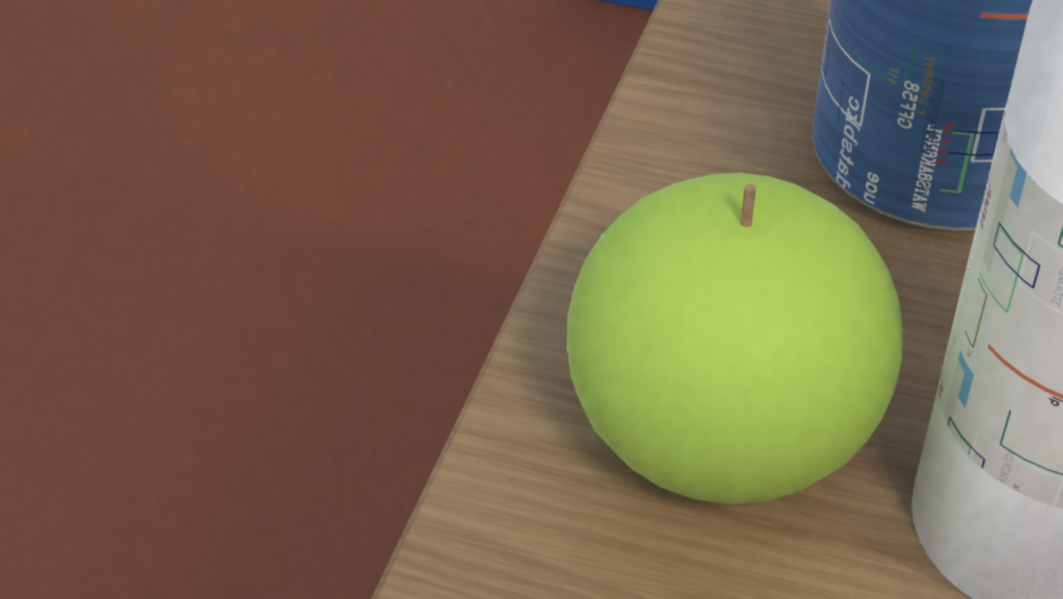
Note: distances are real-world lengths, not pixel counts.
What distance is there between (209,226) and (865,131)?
1.240 meters

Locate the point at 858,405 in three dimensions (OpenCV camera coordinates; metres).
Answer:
(0.070, 0.023, 0.373)

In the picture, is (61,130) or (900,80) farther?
(61,130)

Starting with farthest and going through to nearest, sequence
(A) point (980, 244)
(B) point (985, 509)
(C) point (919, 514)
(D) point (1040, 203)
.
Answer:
(C) point (919, 514)
(B) point (985, 509)
(A) point (980, 244)
(D) point (1040, 203)

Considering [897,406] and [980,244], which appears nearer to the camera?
[980,244]

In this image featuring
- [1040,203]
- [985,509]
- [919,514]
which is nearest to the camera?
[1040,203]

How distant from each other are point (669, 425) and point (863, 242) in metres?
0.061

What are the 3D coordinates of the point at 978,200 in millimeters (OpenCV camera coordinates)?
(120, -27, 464)

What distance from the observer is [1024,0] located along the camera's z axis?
0.419m

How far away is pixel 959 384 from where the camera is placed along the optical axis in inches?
14.33

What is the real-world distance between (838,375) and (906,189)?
0.378ft

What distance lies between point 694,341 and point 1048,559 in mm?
89

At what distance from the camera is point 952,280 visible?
0.464 metres

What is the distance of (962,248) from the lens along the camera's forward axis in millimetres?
472

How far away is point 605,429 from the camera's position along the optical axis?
387mm

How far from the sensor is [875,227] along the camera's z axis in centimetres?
47.8

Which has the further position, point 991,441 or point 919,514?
point 919,514

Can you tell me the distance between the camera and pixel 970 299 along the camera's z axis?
1.156 feet

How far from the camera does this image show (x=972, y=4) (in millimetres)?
421

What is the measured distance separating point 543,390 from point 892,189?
114mm

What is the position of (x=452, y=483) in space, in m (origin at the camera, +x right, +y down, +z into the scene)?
(-0.019, 0.044, 0.414)

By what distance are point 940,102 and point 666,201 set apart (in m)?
0.099

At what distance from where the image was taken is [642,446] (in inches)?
14.91
